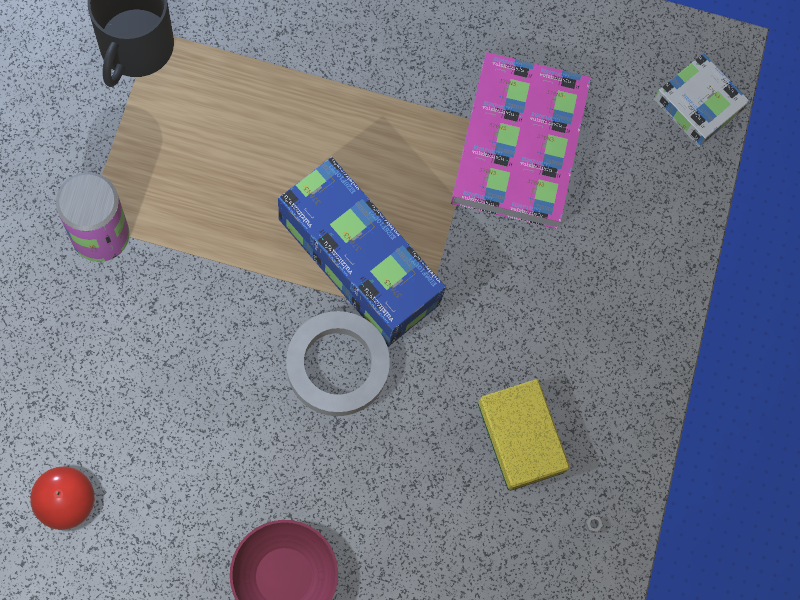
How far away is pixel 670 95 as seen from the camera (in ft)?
5.898

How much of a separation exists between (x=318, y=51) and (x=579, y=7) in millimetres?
325

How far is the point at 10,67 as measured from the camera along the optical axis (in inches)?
70.15

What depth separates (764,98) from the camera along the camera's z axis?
2637mm

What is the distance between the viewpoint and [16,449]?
5.460 ft

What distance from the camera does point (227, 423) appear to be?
1688mm

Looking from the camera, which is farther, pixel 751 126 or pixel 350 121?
pixel 751 126

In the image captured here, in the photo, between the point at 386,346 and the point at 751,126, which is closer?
the point at 386,346

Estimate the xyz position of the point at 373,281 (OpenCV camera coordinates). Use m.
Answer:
(-0.029, -0.020, 1.661)

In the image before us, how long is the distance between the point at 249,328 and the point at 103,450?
8.29 inches

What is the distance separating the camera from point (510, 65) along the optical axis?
179.5cm

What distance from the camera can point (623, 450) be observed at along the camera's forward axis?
67.34 inches

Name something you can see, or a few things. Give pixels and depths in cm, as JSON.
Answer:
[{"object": "box", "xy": [360, 250], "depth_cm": 166.9}]

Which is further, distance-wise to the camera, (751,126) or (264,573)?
(751,126)

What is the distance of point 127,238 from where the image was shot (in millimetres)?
1720

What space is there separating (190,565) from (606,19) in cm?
81.8

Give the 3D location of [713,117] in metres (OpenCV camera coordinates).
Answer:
(0.371, -0.216, 1.794)
